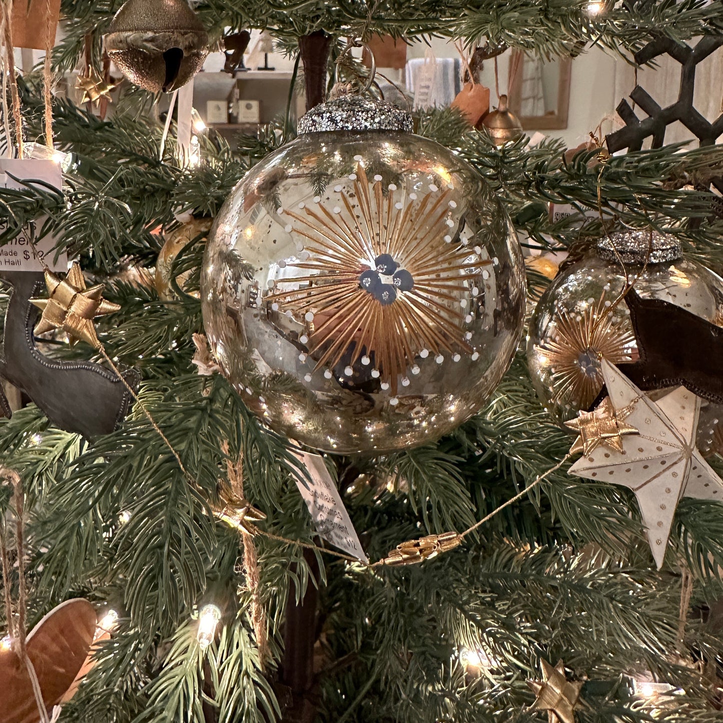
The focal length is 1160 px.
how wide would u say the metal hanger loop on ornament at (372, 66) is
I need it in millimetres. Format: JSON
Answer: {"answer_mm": 14}
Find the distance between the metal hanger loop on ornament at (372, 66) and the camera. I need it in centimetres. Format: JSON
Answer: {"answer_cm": 37}
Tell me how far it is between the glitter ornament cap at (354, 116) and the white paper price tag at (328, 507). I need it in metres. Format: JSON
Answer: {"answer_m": 0.15}
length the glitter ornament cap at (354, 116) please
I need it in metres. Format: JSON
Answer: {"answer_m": 0.03}
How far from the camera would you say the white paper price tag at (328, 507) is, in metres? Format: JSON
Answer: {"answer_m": 0.44}
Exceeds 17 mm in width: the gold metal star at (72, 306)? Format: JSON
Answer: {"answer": true}
